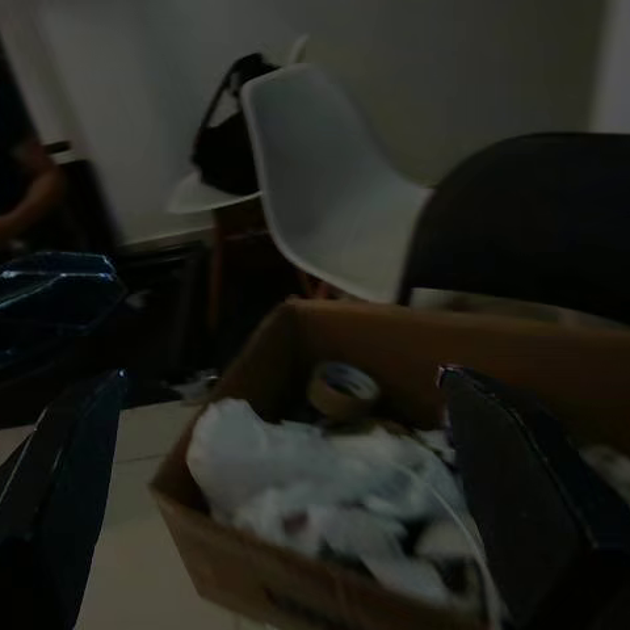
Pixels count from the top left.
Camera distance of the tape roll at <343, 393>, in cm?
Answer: 58.4
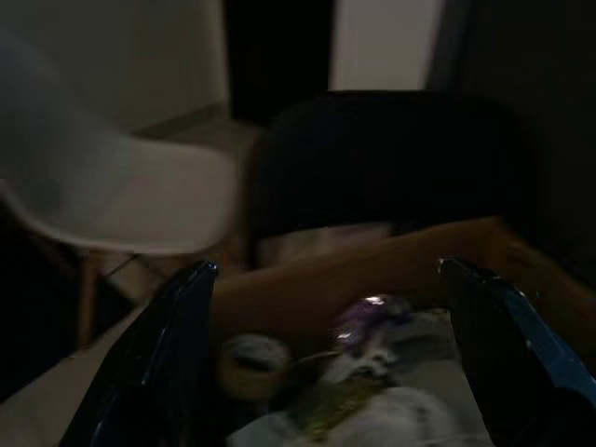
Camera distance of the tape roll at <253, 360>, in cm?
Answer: 41.3
